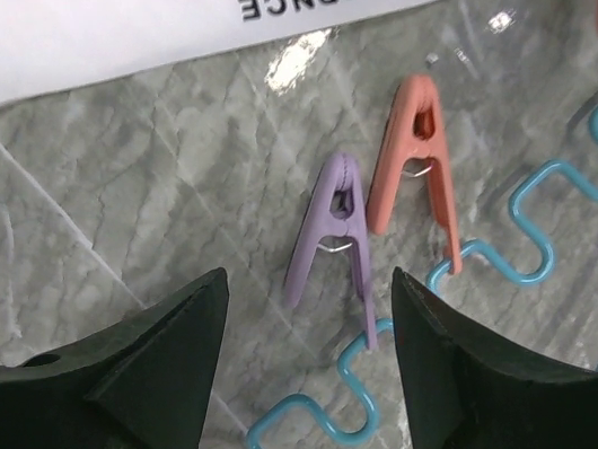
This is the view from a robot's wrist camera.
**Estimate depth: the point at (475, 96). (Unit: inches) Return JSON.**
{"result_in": 6.7}

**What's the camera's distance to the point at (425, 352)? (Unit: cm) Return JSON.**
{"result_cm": 9.5}

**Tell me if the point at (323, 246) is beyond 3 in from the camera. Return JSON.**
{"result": true}

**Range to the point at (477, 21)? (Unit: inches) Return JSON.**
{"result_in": 6.4}

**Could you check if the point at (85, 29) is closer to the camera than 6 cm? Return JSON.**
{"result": false}

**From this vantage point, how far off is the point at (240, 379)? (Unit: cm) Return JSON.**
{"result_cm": 18.3}

